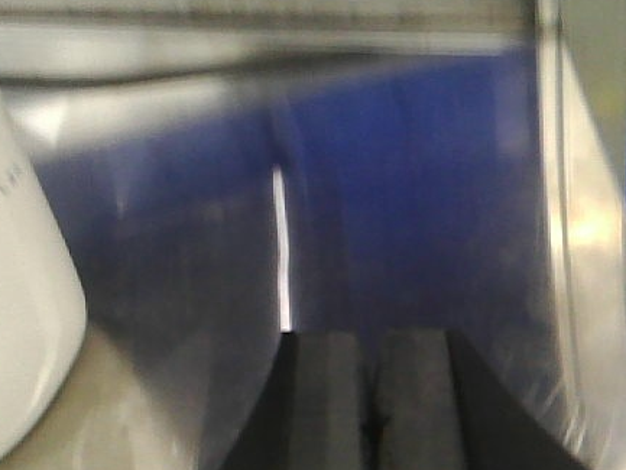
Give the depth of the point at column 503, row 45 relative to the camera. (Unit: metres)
0.489 m or so.
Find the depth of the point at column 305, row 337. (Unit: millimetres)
I'd say 108 mm.
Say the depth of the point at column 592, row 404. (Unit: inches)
About 9.6 in from the camera.
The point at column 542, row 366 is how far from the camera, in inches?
The depth is 10.3 in.
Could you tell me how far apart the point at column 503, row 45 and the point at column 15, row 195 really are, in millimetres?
It comes to 351 mm.
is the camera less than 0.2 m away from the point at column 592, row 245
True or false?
false
